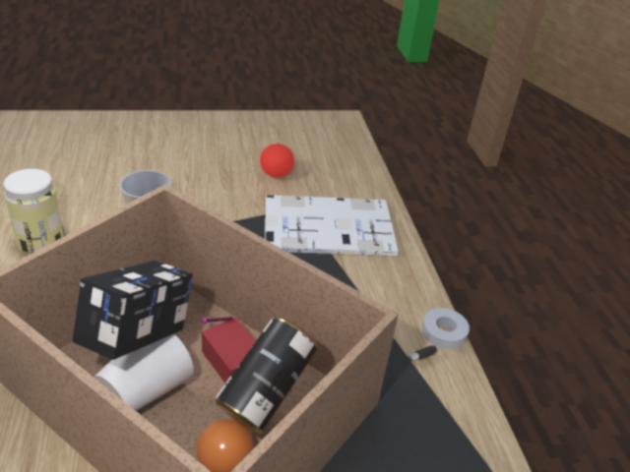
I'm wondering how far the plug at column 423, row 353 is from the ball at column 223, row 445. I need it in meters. 0.338 m
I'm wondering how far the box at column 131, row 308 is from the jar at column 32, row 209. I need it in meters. 0.389 m
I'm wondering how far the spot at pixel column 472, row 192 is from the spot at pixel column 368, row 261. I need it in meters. 1.681 m
